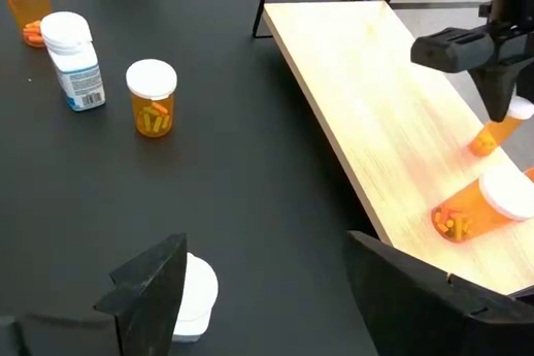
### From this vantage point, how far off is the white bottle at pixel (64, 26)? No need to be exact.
291 mm from the camera.

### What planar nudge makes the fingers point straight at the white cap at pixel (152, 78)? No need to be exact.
I'd say 84 mm to the left and 41 mm up.

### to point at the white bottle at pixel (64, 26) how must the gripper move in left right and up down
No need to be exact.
Just 159 mm to the left and 86 mm up.

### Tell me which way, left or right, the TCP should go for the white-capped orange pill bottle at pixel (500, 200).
It's right for the white-capped orange pill bottle at pixel (500, 200).

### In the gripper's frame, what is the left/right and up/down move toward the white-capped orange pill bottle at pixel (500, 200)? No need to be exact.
In the end effector's frame, pointing the fingers straight at the white-capped orange pill bottle at pixel (500, 200) calls for a shift of 190 mm to the right and 41 mm down.

